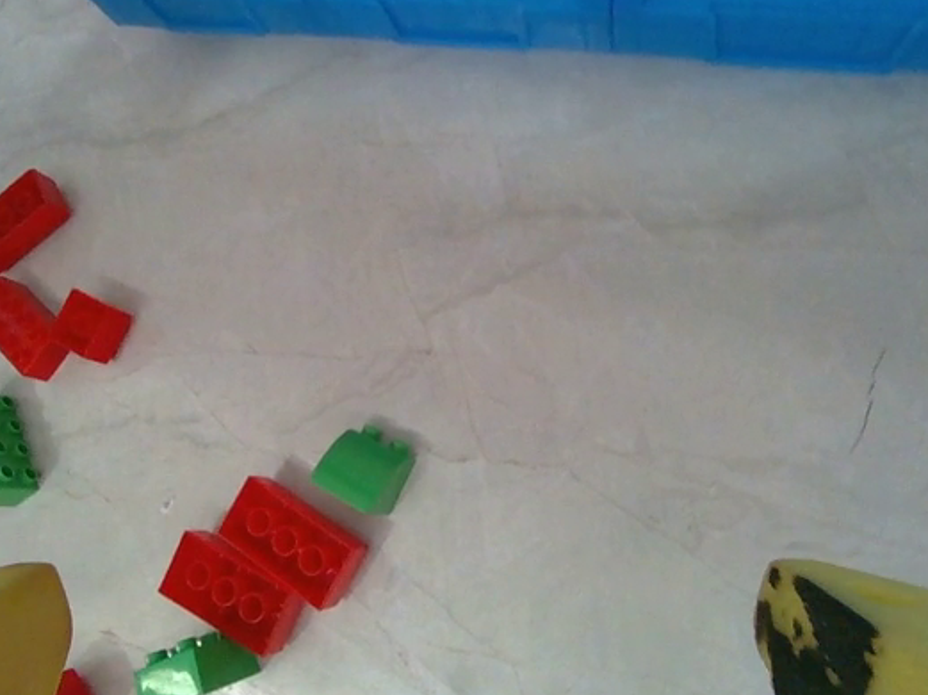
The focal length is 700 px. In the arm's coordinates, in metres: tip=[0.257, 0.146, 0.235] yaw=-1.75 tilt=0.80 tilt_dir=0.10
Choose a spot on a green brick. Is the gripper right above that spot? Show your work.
Green brick: pixel (203, 663)
Where the gripper would land: (555, 564)
Gap right in the picture ≈ -0.145 m
Gap up in the picture ≈ -0.039 m
Picture right, in the arm's axes = (cos(yaw), sin(yaw)) = (cos(-1.75), sin(-1.75)) = (-0.178, -0.984)
Picture up, in the arm's axes = (-sin(yaw), cos(yaw)) = (0.984, -0.178)
Move = gap right × picture right + gap up × picture up = -0.145 × (-0.178, -0.984) + (-0.039) × (0.984, -0.178) = (-0.013, 0.150) m
Target = tip + move = (0.257, 0.146) + (-0.013, 0.150) = (0.244, 0.296) m
Distance to move = √((-0.013)² + 0.150²) = 0.151 m
Lined up (within 0.02 m)? 0.151 ≥ 0.02, so no
